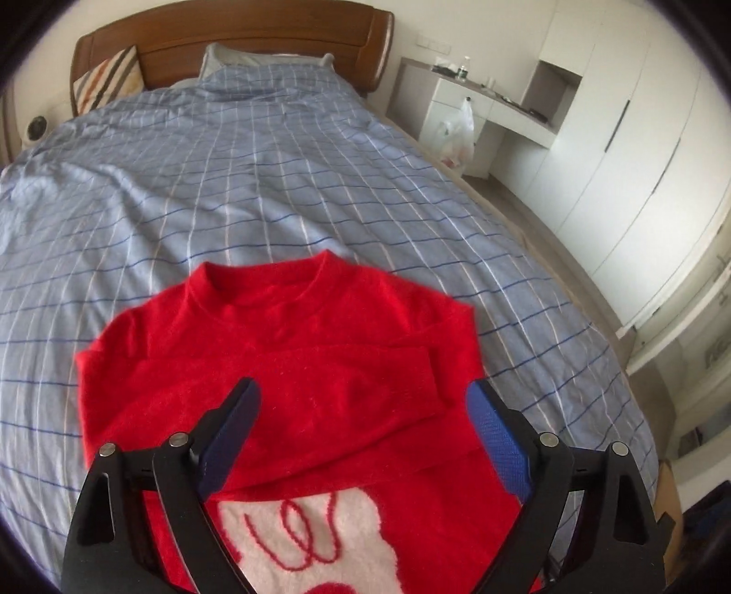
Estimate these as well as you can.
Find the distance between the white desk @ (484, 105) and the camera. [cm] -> Close to 115.9 centimeters.
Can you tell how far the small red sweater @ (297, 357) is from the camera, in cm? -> I'd say 23.2 centimeters.
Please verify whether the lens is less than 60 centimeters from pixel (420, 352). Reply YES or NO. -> YES
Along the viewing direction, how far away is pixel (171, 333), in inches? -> Depth: 8.7 inches.
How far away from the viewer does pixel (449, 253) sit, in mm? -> Roughly 373 millimeters from the viewpoint.
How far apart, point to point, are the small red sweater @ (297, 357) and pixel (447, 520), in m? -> Somewhere around 0.188 meters.
